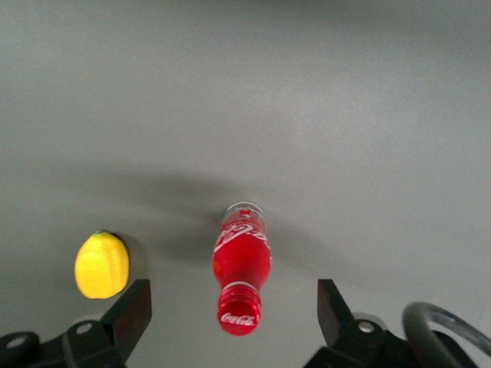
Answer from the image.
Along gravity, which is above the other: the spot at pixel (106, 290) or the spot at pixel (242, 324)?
the spot at pixel (242, 324)
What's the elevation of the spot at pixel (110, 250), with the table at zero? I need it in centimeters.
approximately 2.9 cm
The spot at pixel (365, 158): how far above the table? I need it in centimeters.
approximately 0.0 cm
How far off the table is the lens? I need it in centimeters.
approximately 33.2 cm
